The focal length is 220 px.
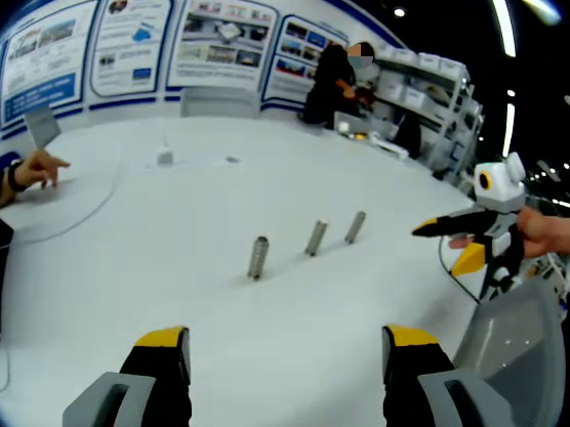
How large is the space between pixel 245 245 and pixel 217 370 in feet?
0.555

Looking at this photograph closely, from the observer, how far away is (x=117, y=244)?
223mm

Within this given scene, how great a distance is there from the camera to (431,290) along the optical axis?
0.958ft

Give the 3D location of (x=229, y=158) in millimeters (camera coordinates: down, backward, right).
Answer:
(-142, -530, -141)

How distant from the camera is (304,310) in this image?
8.73 inches

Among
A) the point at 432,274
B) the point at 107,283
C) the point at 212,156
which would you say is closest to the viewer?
the point at 107,283

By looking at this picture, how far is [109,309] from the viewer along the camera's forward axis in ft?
0.499

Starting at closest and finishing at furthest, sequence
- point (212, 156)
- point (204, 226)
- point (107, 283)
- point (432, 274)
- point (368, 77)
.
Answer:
1. point (107, 283)
2. point (204, 226)
3. point (432, 274)
4. point (212, 156)
5. point (368, 77)

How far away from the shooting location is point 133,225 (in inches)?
10.18

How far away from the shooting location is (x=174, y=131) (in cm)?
65.5

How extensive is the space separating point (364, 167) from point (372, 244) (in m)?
0.504

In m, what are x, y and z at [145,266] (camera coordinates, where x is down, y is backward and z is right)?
(0.060, -0.212, -0.165)

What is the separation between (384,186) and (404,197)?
75 mm

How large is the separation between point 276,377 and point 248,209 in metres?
0.262

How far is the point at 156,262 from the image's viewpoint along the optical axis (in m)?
0.222

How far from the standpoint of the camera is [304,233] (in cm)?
34.0

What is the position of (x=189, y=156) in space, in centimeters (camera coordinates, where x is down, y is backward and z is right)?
(-14.5, -49.0, -23.6)

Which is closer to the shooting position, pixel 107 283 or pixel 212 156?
pixel 107 283

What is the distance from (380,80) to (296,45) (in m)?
1.561

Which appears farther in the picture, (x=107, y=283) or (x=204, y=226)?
(x=204, y=226)

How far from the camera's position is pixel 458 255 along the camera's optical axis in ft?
1.387

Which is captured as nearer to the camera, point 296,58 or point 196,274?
point 196,274

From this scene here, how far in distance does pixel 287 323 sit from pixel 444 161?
3.210 m
